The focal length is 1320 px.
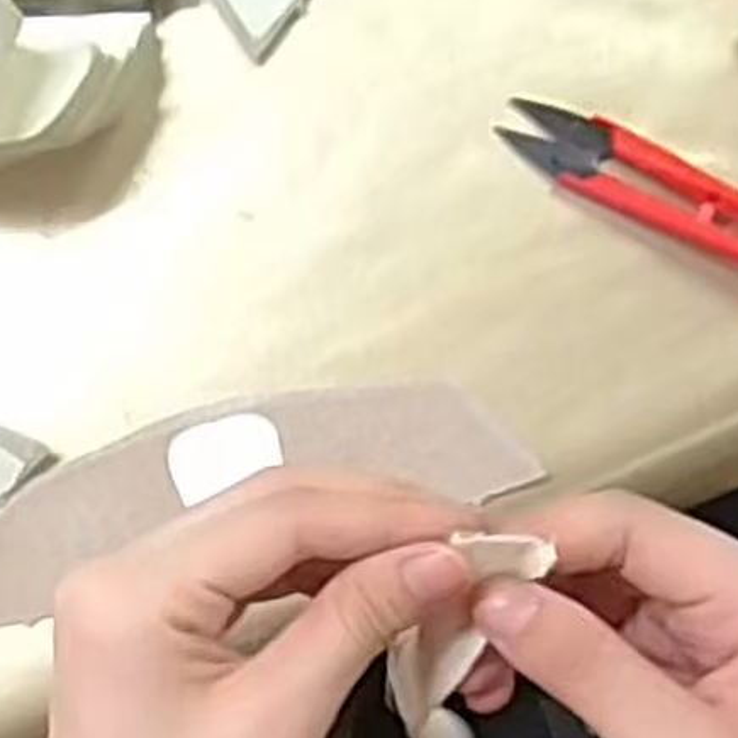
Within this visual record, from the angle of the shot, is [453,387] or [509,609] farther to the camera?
[453,387]

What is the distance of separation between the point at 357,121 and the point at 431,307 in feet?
0.208

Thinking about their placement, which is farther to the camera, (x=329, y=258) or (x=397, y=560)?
(x=329, y=258)

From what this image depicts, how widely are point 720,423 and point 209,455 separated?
158mm

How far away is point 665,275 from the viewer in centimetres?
42.5

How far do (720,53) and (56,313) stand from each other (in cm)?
22.3

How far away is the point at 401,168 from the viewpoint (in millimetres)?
425

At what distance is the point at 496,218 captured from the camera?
1.391 ft

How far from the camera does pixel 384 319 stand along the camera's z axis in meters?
0.419

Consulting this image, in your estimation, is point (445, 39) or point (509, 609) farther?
point (445, 39)

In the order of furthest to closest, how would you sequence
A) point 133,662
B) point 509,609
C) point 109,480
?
point 109,480 > point 509,609 > point 133,662

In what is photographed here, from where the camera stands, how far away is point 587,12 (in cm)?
43.8

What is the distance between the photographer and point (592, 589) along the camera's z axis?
1.051 ft

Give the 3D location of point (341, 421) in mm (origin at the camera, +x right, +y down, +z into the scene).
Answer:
(-9, 17, 414)

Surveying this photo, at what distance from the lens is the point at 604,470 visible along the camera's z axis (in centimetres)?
41.6

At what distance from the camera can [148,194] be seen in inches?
16.47

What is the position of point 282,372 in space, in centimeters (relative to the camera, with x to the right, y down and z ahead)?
(-2.7, 0.1, 41.4)

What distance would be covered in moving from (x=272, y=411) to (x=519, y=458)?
0.254ft

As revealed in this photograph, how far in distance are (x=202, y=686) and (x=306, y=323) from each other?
0.557ft

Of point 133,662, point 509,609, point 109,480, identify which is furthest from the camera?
point 109,480

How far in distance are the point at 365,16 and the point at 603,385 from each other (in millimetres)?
139

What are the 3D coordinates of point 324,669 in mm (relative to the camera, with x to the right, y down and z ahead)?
(-9, 63, 274)

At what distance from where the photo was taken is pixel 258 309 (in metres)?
0.415
